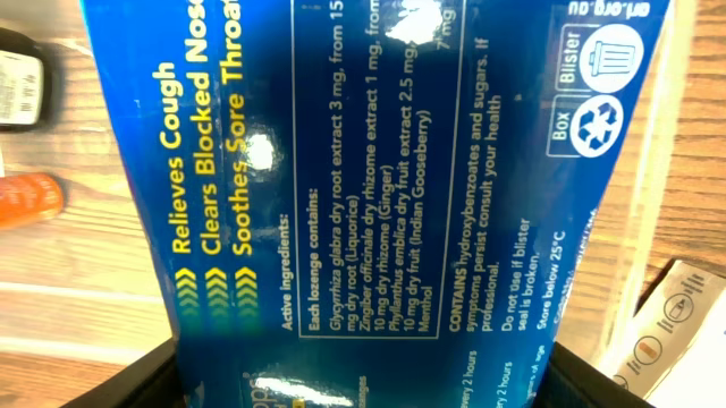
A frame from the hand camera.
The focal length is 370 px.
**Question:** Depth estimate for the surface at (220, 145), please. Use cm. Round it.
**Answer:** Roughly 5 cm.

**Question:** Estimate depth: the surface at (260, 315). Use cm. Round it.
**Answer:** Around 6 cm.

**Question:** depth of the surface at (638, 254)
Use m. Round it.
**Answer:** About 0.20 m from the camera.

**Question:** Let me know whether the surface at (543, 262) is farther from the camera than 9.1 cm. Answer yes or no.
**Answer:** No.

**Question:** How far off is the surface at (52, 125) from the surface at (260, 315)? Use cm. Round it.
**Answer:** Close to 23 cm.

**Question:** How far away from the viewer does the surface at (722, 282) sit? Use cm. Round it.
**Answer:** 17 cm.

